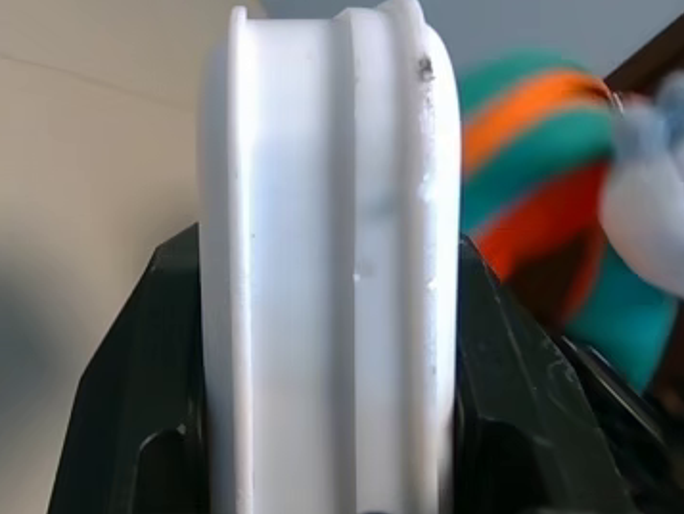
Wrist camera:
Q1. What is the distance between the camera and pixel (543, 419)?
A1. 3.2 inches

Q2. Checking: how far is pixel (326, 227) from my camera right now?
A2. 3.3 inches

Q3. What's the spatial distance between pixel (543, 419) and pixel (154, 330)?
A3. 1.8 inches

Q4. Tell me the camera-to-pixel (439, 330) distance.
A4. 3.3 inches

